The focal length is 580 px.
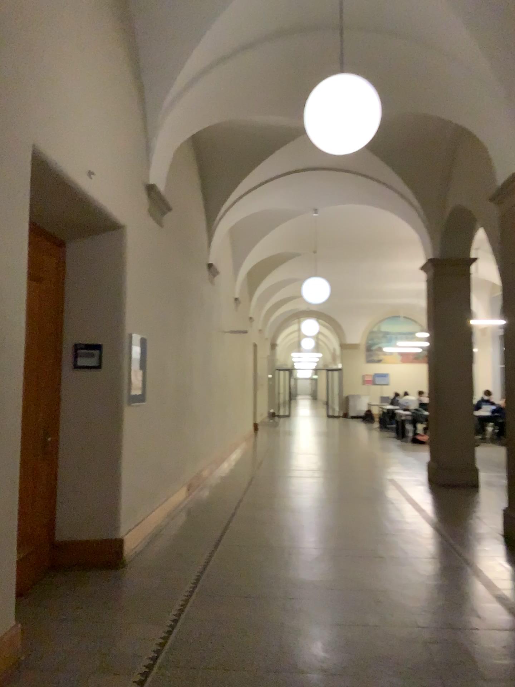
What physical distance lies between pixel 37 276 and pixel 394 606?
3.30 m

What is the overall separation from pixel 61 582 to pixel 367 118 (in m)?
3.77

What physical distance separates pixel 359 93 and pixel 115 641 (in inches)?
138

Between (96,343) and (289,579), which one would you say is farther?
(96,343)

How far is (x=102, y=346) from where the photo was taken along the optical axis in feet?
15.1

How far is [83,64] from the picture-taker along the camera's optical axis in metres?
3.88

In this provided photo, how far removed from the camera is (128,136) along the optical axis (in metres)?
4.93

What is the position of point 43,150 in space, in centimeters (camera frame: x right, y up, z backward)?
(-119, 103, -320)

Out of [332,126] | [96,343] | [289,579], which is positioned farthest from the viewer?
[96,343]

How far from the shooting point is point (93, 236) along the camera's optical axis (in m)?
4.64

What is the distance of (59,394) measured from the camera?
4512mm

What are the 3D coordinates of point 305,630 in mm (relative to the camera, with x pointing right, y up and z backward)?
(279, -1662, -3250)

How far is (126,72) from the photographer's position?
4949 mm

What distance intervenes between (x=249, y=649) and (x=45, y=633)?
1.16 metres

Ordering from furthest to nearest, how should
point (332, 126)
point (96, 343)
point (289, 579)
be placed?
point (96, 343) > point (289, 579) > point (332, 126)

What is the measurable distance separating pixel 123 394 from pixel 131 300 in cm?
80

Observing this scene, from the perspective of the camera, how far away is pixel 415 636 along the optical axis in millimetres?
3189

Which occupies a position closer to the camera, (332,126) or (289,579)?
(332,126)

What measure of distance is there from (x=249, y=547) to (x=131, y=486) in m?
1.10

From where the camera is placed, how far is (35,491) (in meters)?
4.09

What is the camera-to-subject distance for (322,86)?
3590 millimetres

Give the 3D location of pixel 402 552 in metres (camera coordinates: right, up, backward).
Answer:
(1.16, -1.73, -4.59)
